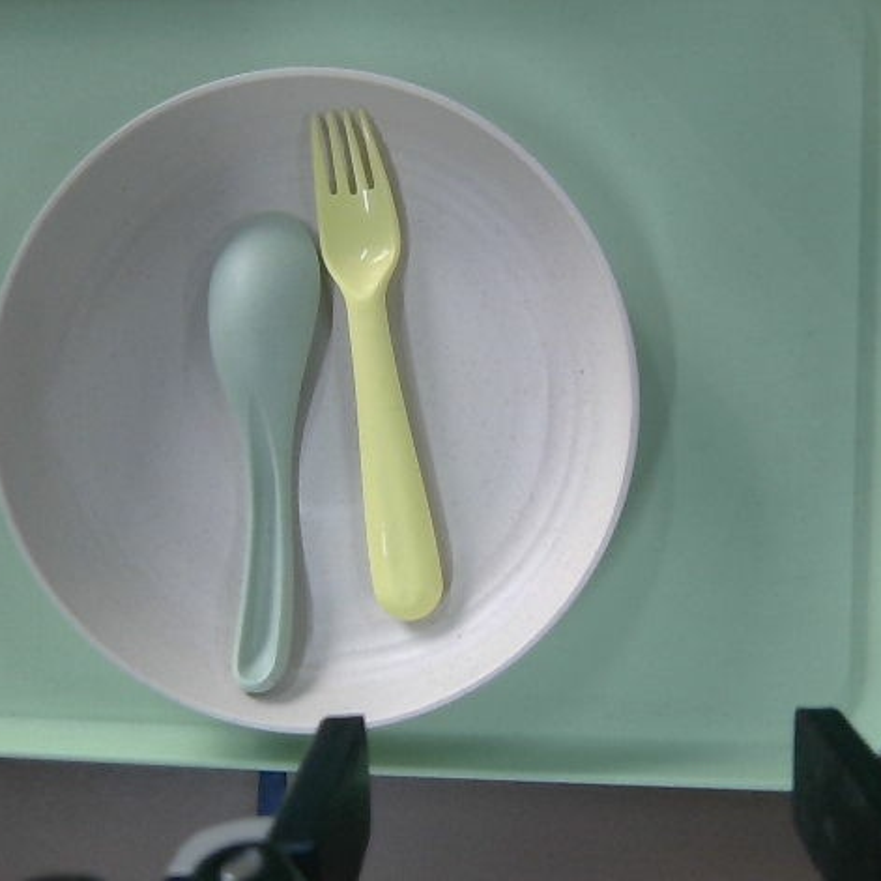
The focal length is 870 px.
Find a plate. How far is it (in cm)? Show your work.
Position in the image: (116, 449)
Endpoints: (311, 70), (311, 728)
Size in the image = 728 - 70 = 658 px
True size ≈ 19.8 cm
Depth = focal length · true size / size in the image = 870 · 19.8 / 658 = 26.2 cm
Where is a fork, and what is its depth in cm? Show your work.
Position in the image: (352, 187)
Endpoints: (344, 111), (406, 620)
Size in the image = √((406 - 344)² + (620 - 111)²) = 513 px
True size ≈ 15.8 cm
Depth = focal length · true size / size in the image = 870 · 15.8 / 513 = 26.8 cm
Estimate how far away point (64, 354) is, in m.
0.272
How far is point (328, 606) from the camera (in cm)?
28.3
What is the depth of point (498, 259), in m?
0.275
